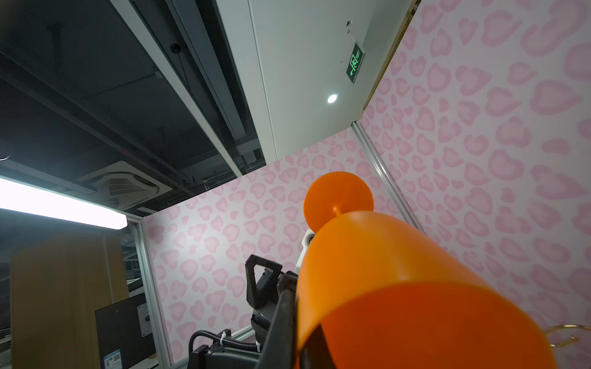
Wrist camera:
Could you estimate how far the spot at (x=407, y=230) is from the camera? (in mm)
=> 91
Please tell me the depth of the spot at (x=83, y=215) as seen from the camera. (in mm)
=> 585
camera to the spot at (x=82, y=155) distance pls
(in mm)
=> 2170
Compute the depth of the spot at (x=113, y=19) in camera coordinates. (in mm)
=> 1740
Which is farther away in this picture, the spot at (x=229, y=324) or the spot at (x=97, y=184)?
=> spot at (x=97, y=184)
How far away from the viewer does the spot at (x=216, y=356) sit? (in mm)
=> 403
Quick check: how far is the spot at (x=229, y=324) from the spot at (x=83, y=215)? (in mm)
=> 567
